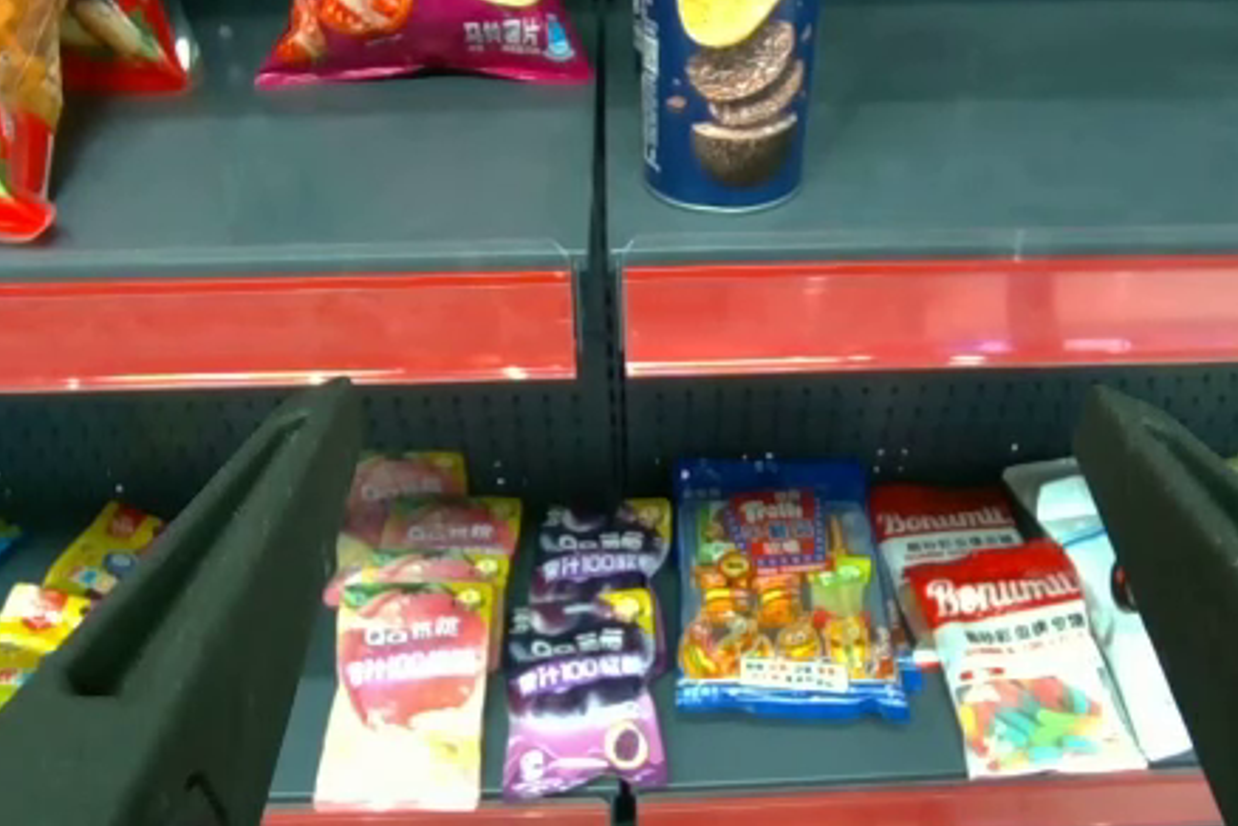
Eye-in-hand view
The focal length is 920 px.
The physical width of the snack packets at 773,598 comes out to 15.1 cm.
